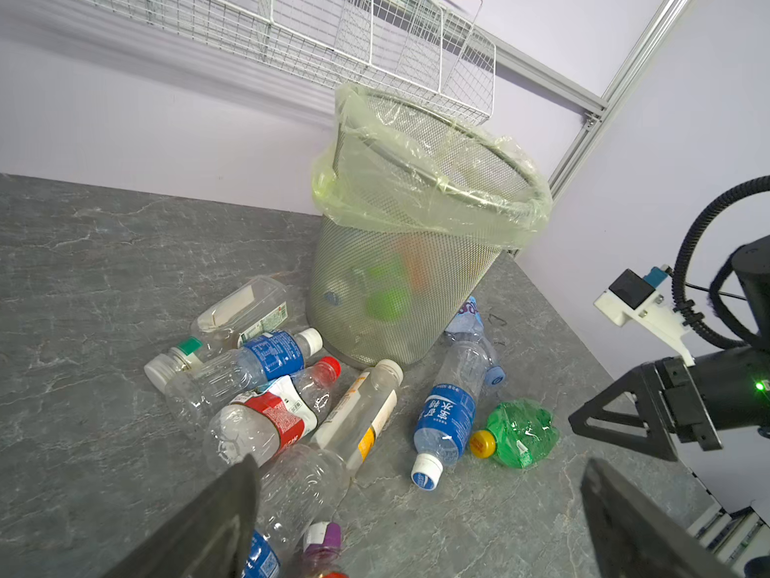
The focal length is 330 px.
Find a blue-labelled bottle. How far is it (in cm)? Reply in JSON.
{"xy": [443, 429], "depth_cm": 38.8}
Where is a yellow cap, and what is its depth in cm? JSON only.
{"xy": [482, 444], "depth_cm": 41.7}
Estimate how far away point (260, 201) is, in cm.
65.1
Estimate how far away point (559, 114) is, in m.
0.794
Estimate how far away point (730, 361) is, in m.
0.266
